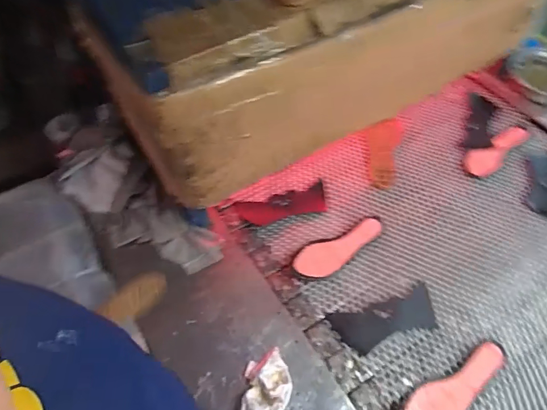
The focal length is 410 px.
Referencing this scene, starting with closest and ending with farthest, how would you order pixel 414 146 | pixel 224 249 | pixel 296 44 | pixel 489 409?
pixel 296 44
pixel 489 409
pixel 224 249
pixel 414 146

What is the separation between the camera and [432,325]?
2.515ft

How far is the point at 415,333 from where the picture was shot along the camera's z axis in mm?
756

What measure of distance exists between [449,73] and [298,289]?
0.58m

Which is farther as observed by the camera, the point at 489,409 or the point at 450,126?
the point at 450,126

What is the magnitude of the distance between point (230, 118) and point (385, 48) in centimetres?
31.8

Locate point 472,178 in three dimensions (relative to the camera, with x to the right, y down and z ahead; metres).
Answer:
(0.469, -0.062, 0.953)

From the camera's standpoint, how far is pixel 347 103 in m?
0.78

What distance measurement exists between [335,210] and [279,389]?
406 mm

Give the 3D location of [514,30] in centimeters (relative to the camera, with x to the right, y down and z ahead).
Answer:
(55.8, -40.2, 93.0)

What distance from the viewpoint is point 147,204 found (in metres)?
0.86

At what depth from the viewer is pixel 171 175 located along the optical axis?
71.5cm

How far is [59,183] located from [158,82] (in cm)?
45.8

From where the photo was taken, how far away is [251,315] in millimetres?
748

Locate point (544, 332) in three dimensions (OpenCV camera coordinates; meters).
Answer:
(0.511, 0.241, 0.757)

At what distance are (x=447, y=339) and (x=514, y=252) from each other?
267 mm

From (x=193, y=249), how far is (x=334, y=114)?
14.87 inches

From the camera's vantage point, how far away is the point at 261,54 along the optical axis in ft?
1.98

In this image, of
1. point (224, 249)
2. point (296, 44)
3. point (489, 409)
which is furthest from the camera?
point (224, 249)

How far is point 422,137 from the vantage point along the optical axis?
1015mm

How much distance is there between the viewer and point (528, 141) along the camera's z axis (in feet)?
3.32

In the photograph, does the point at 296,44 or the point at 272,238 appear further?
the point at 272,238

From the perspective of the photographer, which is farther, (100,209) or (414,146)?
(414,146)
